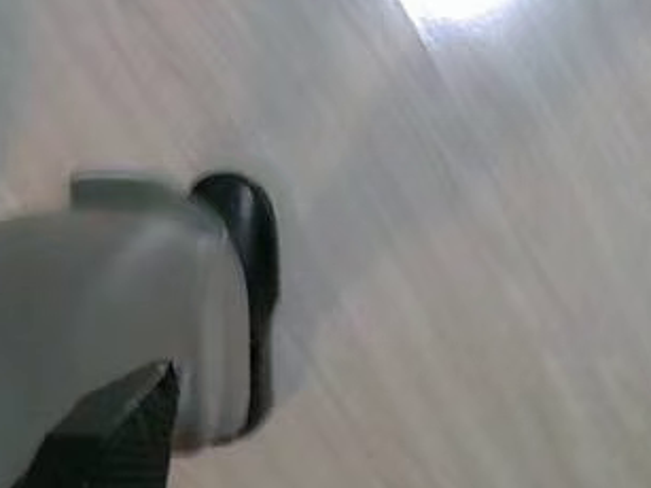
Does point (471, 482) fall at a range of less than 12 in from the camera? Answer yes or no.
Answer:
no
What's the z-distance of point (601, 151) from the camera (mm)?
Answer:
596
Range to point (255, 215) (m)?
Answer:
0.588
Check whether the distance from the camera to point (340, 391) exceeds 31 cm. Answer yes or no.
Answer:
yes
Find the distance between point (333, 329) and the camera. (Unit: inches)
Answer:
24.3
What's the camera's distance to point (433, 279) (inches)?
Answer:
24.0
